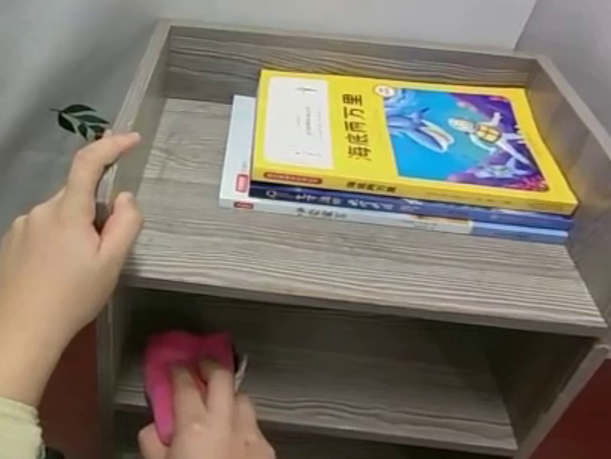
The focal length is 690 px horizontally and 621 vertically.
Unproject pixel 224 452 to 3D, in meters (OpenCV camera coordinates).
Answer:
(-0.052, 0.155, 0.439)

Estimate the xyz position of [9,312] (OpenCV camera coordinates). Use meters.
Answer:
(-0.154, 0.049, 0.344)

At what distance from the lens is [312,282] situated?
436 millimetres

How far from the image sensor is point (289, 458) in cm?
66.9

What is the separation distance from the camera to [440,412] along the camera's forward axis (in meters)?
0.564

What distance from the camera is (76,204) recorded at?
36.0 cm

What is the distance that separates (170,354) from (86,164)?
20.2 cm

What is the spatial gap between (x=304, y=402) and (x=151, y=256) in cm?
19.4

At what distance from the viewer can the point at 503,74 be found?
1.944ft

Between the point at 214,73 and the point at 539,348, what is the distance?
0.345m

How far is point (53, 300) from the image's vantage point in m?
0.344

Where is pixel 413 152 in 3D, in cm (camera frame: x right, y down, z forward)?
(7.8, -6.3, 52.0)

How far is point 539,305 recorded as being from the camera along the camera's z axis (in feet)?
1.506

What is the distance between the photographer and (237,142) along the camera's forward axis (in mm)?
529

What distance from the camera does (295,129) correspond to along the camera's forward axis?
1.714ft

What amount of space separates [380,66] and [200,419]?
34.3 centimetres

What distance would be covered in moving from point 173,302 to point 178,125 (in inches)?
6.56

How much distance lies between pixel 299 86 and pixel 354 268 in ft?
0.647
